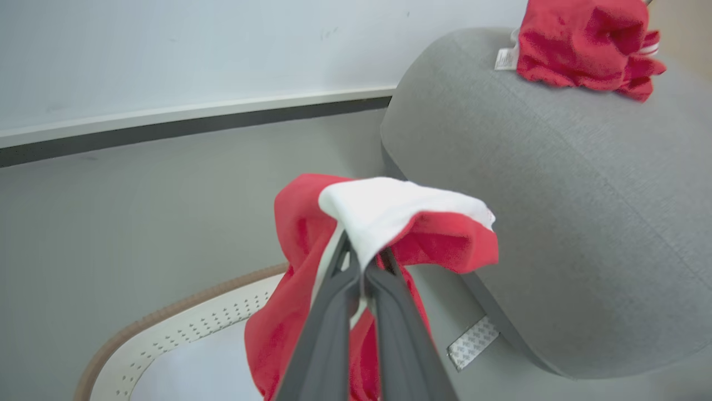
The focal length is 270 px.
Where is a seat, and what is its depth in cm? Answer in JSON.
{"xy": [555, 166], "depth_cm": 32.0}
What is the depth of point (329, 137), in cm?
68.9
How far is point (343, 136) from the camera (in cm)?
70.6
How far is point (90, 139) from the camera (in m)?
0.48
